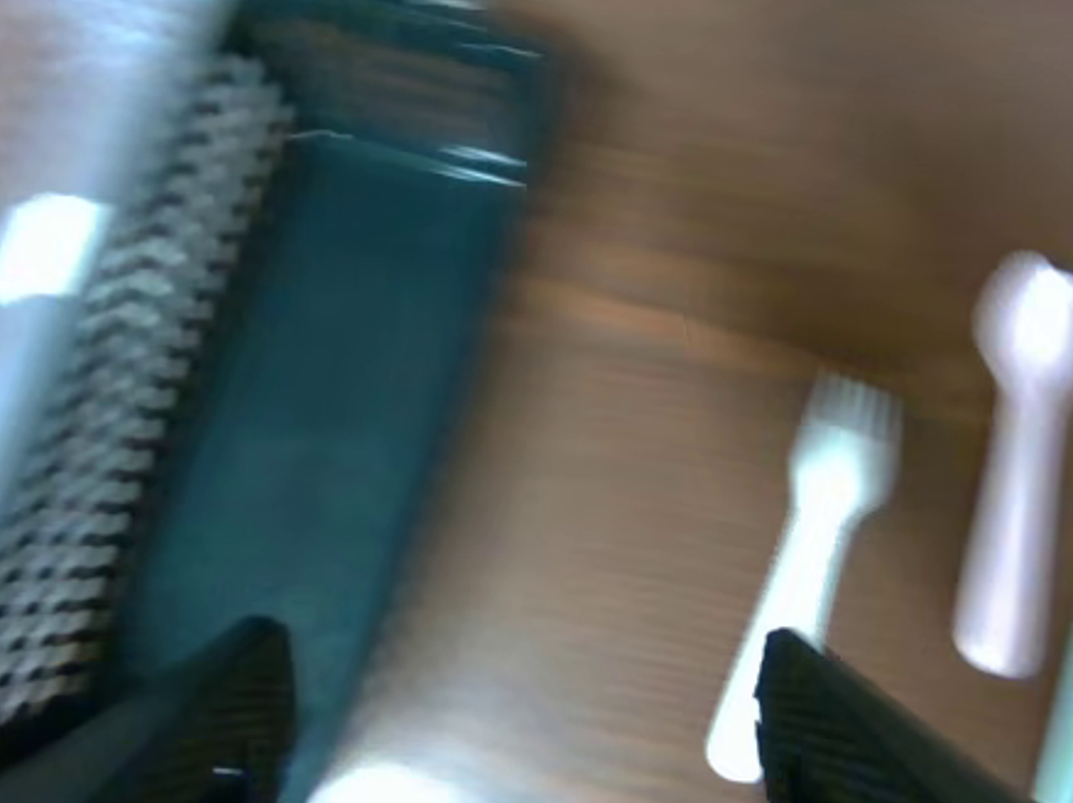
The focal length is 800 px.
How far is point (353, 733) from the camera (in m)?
0.31
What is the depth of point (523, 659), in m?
0.31
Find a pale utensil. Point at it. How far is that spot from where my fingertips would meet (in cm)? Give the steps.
Where the fingertips would meet: pixel (517, 684), depth ≈ 9.5 cm
Pale utensil: pixel (1035, 324), depth ≈ 31.5 cm
Forward = object depth - fingertip depth = 31.5 - 9.5 = 22.0 cm
Right of the fingertips ≈ 20.6 cm
Down from the fingertips ≈ -6.2 cm
Straight-line distance = sqrt(forward^2 + right^2 + down^2) = sqrt(22.0^2 + 20.6^2 + (-6.2)^2) = 30.8 cm
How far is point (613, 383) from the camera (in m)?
0.33
